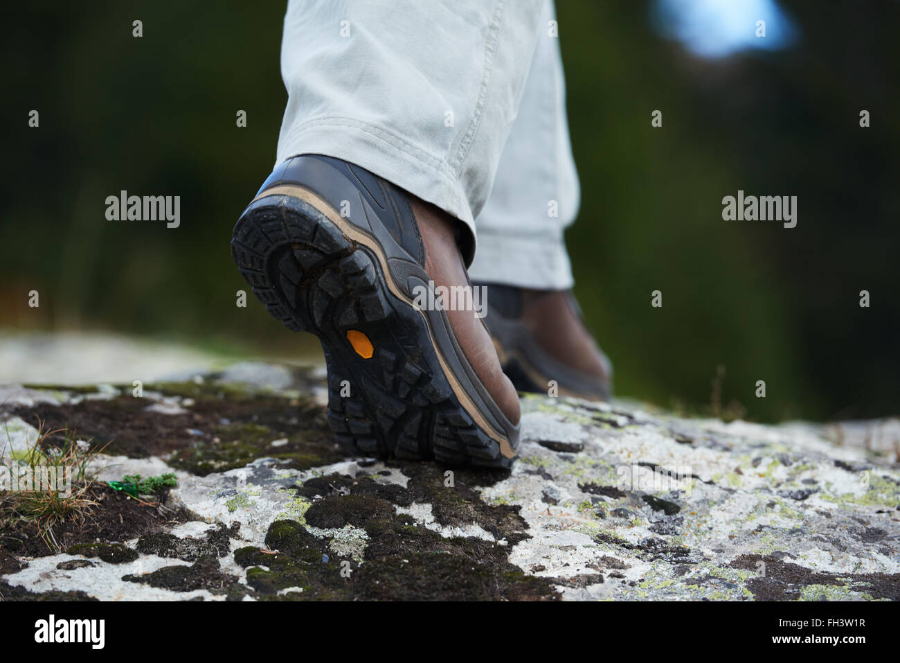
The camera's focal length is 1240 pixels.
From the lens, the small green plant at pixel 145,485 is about 79.0 centimeters away.
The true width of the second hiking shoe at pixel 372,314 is 10.3 centimeters.
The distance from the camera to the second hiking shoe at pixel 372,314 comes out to 76.8 centimeters.
